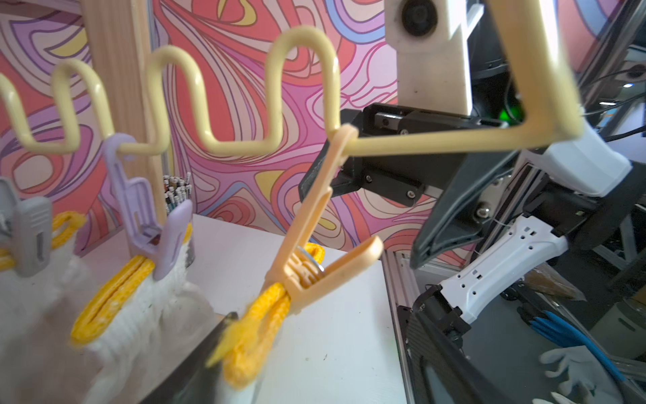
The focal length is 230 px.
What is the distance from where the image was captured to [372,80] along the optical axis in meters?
0.54

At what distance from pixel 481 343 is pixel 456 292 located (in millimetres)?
240

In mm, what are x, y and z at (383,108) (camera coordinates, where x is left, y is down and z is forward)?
(-49, -70, 188)

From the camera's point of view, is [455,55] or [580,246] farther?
[580,246]

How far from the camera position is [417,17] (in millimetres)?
130

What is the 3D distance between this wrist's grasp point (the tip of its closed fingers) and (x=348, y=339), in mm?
432

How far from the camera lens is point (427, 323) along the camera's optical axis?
85mm

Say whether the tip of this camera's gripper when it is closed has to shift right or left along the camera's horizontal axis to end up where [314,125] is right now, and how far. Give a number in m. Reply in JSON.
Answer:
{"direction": "left", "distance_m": 0.028}

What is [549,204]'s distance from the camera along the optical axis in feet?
1.21

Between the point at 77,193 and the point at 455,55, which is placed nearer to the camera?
the point at 455,55

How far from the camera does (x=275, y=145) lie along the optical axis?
95 mm

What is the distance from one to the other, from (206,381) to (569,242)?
506 mm

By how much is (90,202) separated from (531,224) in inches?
35.13

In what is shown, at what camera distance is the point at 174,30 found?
53.6 centimetres

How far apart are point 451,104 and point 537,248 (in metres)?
0.35

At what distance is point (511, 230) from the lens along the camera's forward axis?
398 millimetres

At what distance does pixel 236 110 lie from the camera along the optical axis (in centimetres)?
60.0

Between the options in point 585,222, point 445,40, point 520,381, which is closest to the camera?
point 445,40

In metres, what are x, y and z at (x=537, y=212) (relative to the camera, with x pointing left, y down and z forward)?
(-0.359, 0.022, 0.380)

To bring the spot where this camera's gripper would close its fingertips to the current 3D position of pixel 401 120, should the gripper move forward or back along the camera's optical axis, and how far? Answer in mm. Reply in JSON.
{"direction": "forward", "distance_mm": 78}

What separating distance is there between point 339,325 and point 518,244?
362 millimetres

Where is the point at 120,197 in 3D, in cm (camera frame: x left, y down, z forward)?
(11.3, -0.1, 12.5)

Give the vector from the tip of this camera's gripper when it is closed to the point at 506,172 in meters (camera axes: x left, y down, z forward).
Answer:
(-0.107, -0.065, 0.037)

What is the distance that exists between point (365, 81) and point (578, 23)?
445 mm

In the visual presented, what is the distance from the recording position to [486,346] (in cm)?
52.0

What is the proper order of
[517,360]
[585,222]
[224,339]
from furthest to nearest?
1. [517,360]
2. [585,222]
3. [224,339]
